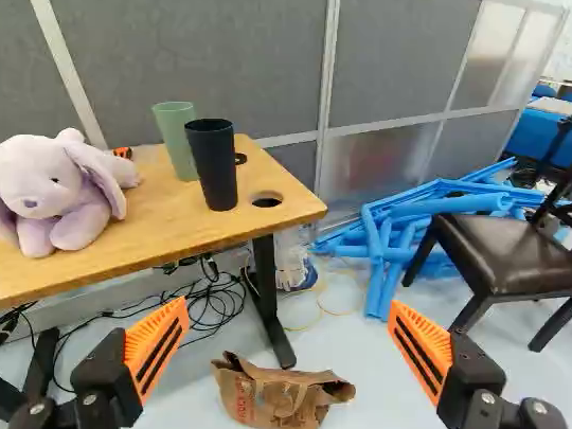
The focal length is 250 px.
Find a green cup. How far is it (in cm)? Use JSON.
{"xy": [176, 140], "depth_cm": 57.1}
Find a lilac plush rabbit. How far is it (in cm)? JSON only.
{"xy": [49, 193], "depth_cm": 37.3}
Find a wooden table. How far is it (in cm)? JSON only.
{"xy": [181, 233], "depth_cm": 48.5}
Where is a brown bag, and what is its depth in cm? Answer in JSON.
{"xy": [276, 398], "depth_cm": 71.1}
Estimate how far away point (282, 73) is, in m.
0.966
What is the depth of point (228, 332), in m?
1.113
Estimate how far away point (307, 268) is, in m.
1.273
